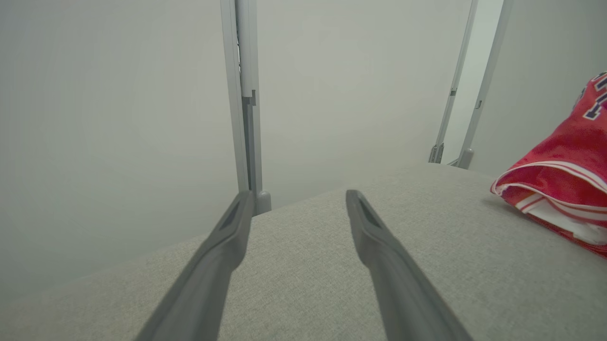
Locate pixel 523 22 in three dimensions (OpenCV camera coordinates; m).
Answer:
(0.777, -0.566, 0.766)

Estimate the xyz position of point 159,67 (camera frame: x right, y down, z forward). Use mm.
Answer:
(-258, -205, 402)

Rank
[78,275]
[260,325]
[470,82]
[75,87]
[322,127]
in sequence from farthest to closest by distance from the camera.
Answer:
[470,82]
[322,127]
[78,275]
[75,87]
[260,325]

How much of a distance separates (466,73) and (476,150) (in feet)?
1.161

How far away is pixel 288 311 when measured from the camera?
18.0 cm

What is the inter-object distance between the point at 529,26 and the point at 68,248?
1.432m

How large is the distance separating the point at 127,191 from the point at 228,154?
0.209 metres

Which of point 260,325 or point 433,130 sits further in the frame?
point 433,130

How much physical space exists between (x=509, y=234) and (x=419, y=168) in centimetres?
25.2

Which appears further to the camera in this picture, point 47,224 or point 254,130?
point 254,130

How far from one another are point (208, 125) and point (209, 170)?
0.100m

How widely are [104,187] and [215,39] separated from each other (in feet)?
1.142

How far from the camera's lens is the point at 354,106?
0.731m

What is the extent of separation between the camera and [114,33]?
349 mm

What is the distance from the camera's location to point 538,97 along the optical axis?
0.771 meters

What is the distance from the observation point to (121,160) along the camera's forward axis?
1.348ft

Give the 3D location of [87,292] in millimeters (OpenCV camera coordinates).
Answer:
(-193, 99, 196)

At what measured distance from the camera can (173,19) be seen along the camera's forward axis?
1.282 ft

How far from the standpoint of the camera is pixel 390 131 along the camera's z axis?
0.887 m

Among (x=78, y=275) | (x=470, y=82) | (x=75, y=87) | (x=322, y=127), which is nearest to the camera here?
(x=75, y=87)

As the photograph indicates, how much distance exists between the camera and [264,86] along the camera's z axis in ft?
1.777

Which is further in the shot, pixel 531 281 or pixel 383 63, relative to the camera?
pixel 383 63

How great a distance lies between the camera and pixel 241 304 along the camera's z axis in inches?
7.31
